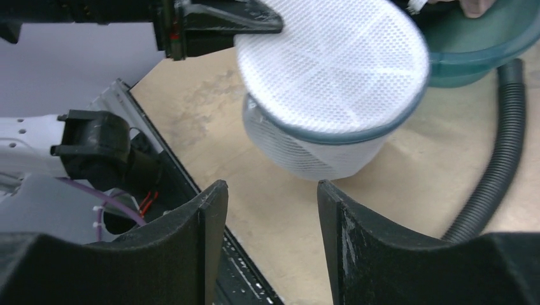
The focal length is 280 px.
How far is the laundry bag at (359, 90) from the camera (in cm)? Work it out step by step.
Actual span ≈ 13.5 cm
Edges: (247, 90), (424, 90)
Span in pixels = 424 − 247 = 177 px
Distance from the camera = focal length × actual span / span in pixels = 280 × 13.5 / 177 = 21.4 cm
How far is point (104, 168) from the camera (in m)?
0.333
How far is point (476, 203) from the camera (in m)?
0.266
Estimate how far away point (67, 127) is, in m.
0.326
